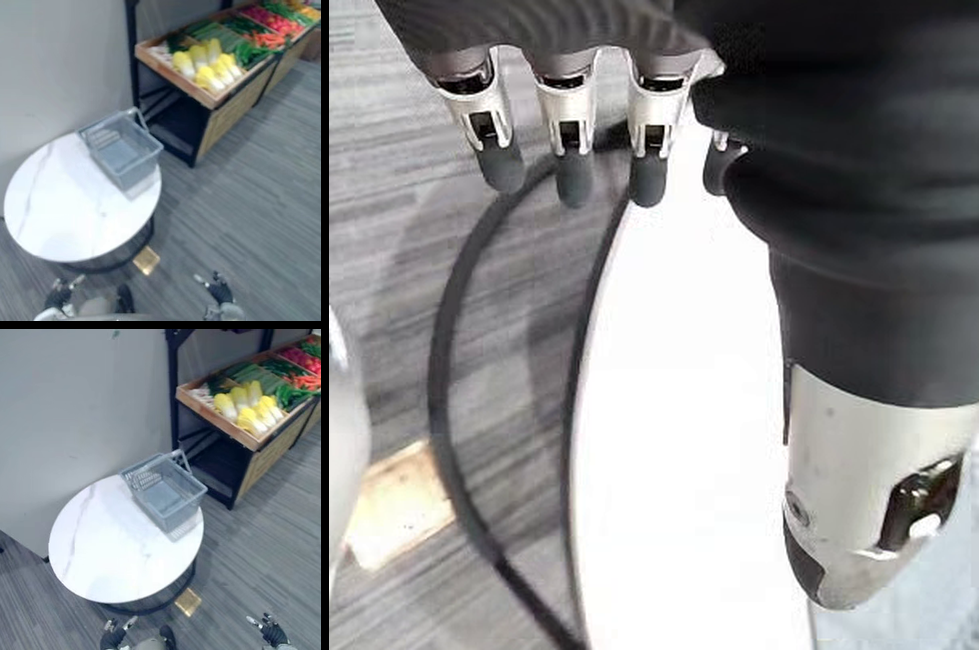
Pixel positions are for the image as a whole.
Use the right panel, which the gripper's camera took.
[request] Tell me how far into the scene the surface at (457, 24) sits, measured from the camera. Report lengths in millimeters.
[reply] About 87mm.
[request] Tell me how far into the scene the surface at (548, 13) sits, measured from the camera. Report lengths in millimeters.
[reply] About 81mm.
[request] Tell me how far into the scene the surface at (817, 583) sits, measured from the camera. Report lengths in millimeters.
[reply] About 95mm.
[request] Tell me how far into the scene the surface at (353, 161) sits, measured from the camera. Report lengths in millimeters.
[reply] About 504mm.
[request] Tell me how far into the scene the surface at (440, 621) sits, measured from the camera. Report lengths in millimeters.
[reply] About 573mm.
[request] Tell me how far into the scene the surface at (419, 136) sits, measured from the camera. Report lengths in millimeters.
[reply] About 540mm.
